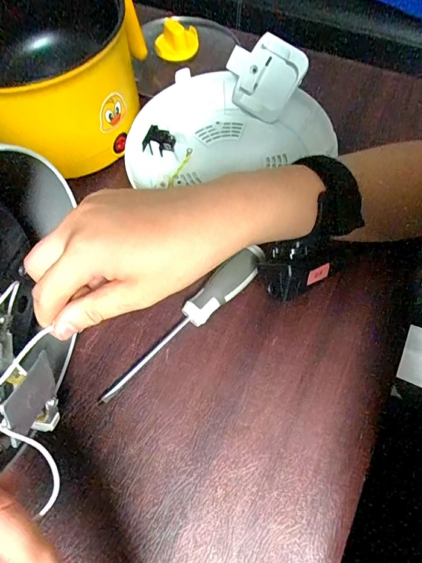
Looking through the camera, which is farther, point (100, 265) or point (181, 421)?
point (181, 421)

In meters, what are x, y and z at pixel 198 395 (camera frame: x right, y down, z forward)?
(-0.011, 0.093, 0.311)

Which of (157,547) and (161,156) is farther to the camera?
(161,156)

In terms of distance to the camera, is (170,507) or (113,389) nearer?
(170,507)

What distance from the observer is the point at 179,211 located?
0.711 feet

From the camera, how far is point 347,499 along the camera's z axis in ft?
0.904

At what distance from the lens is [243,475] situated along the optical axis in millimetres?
285

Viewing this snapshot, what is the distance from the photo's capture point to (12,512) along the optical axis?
0.566 feet

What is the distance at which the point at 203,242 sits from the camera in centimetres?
21.4

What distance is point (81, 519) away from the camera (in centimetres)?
27.6

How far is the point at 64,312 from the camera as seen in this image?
0.729 ft

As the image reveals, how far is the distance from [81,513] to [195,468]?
0.288 feet

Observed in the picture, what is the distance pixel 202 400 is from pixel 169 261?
0.479 feet

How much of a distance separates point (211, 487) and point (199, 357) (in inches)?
3.87

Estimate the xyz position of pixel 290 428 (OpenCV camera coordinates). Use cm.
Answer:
(6.2, 11.5, 29.7)

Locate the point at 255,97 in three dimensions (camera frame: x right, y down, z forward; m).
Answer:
(0.050, -0.208, 0.431)

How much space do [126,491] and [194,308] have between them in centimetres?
14.7

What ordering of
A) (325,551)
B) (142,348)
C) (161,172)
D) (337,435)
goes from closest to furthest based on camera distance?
(325,551) < (337,435) < (142,348) < (161,172)

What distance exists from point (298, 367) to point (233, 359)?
54 millimetres

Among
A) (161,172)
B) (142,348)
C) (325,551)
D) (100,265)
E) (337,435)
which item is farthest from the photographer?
(161,172)

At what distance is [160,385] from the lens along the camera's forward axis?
316mm

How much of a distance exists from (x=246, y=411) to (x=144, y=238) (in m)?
0.172

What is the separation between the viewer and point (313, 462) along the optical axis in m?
0.286
